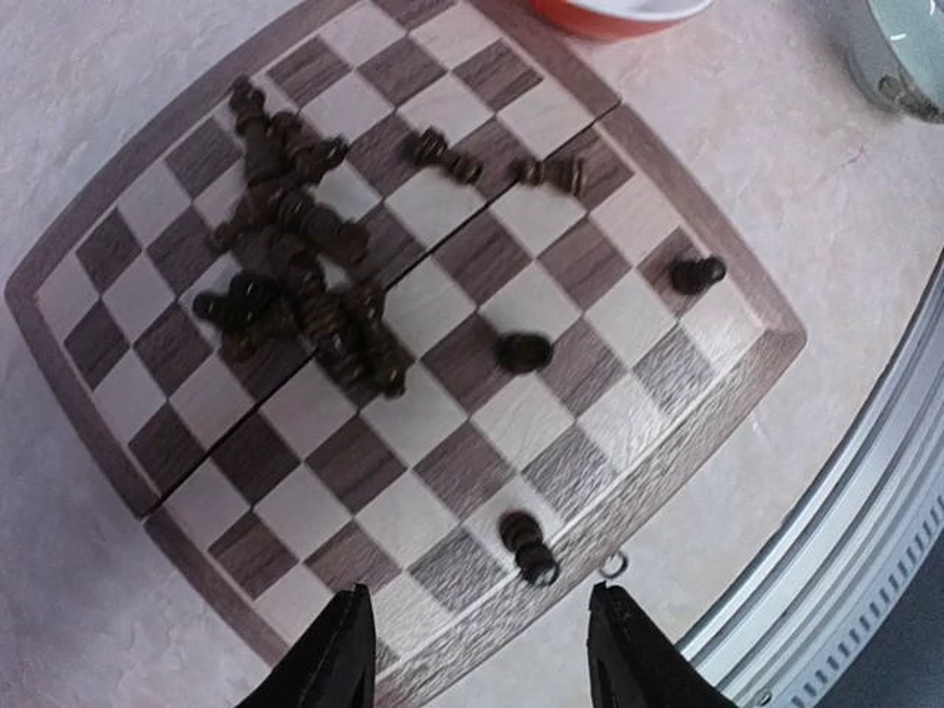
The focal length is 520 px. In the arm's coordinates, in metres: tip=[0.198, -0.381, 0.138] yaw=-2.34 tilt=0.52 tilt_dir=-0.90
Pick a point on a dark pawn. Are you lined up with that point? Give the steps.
Dark pawn: at (519, 530)
Going straight down, the gripper lands at: (458, 501)
Error right in the image ≈ 0.022 m
Error up in the image ≈ -0.010 m
Image right, in the arm's axes = (cos(yaw), sin(yaw)) = (cos(-2.34), sin(-2.34)) = (-0.696, -0.718)
Image up, in the arm's axes = (-sin(yaw), cos(yaw)) = (0.718, -0.696)
Move = error right · image right + error up · image up = 0.022 · (-0.696, -0.718) + (-0.010) · (0.718, -0.696) = (-0.022, -0.009) m
Goal = tip + move = (0.198, -0.381) + (-0.022, -0.009) = (0.176, -0.390) m
Length of the move = √((-0.022)² + (-0.009)²) = 0.024 m
Lined up (within 0.02 m)? 0.024 ≥ 0.02, so no
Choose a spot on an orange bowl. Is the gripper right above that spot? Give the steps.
Orange bowl: at (627, 21)
Going straight down, the gripper lands at: (458, 501)
Error right in the image ≈ 0.076 m
Error up in the image ≈ 0.199 m
Image right, in the arm's axes = (cos(yaw), sin(yaw)) = (cos(-2.34), sin(-2.34)) = (-0.696, -0.718)
Image up, in the arm's axes = (-sin(yaw), cos(yaw)) = (0.718, -0.696)
Move = error right · image right + error up · image up = 0.076 · (-0.696, -0.718) + 0.199 · (0.718, -0.696) = (0.090, -0.193) m
Goal = tip + move = (0.198, -0.381) + (0.090, -0.193) = (0.288, -0.574) m
Length of the move = √(0.090² + (-0.193)²) = 0.213 m
Lined up (within 0.02 m)? 0.213 ≥ 0.02, so no
